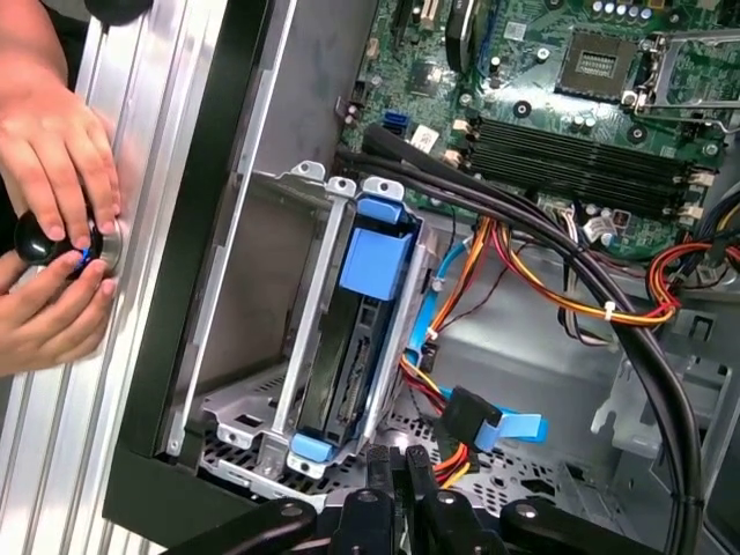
The point at (695, 104) appears at a camera distance of 27.3 centimetres.
The actual distance between the point at (635, 368) and the point at (512, 80) is close to 20.5 centimetres.
Of the point at (635, 368) and the point at (428, 330), the lower depth value goes to the point at (635, 368).
In camera coordinates, the point at (512, 80) has a depth of 31.2 centimetres.
From the lens, the point at (169, 423) is about 19.9 centimetres away.
Between the point at (496, 392) and the point at (46, 360), the object deeper in the scene is the point at (46, 360).
